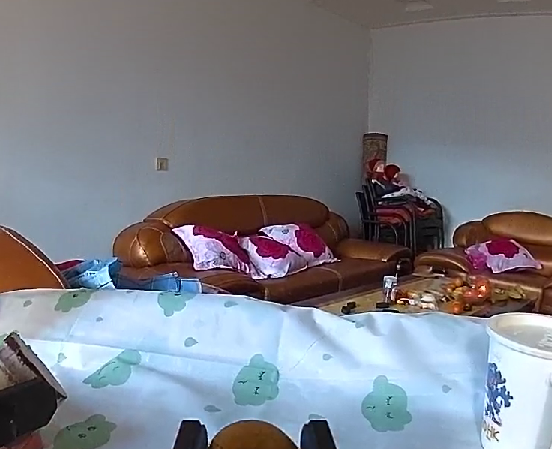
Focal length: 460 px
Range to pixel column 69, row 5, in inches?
Around 99.9 in
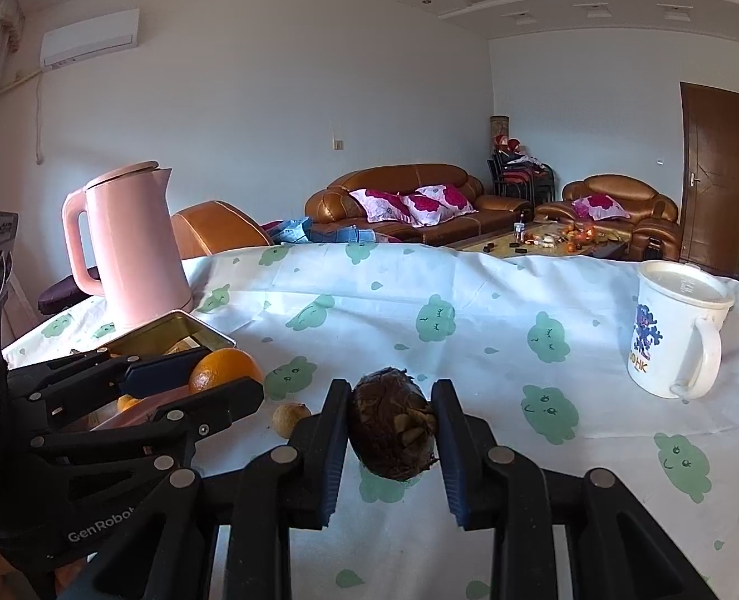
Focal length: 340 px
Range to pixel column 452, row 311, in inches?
Around 14.5 in
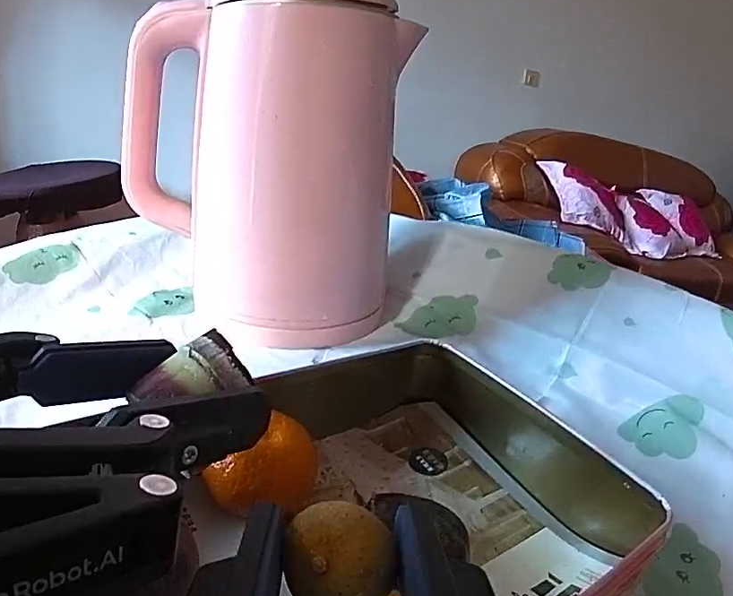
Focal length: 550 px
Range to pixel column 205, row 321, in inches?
Around 14.6 in
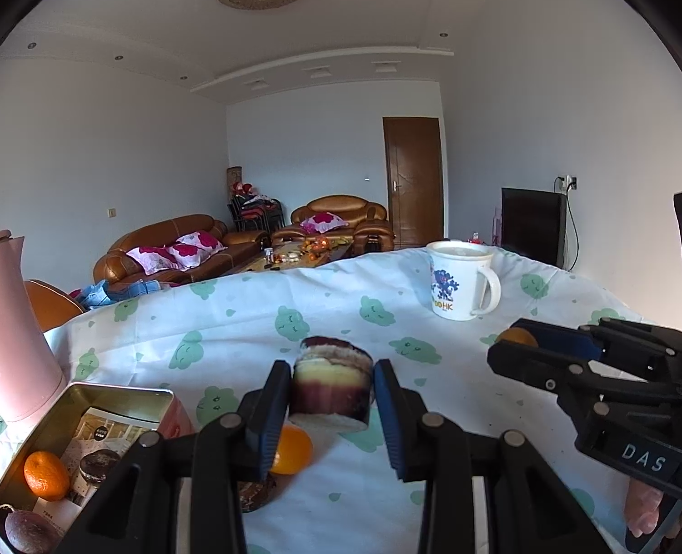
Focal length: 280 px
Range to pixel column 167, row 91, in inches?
Around 99.2 in
